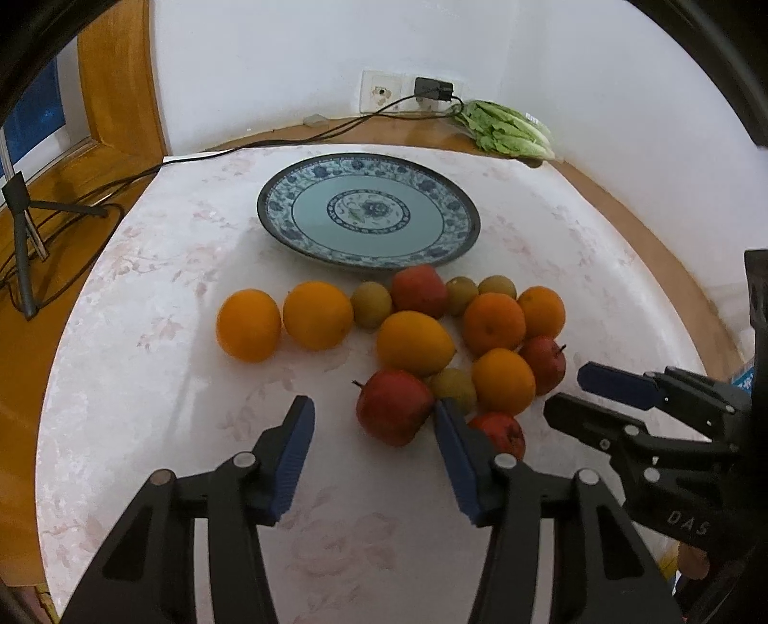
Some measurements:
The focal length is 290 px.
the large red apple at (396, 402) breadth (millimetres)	31
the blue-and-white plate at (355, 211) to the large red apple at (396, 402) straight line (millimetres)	167
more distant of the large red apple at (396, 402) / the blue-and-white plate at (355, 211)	blue-and-white plate
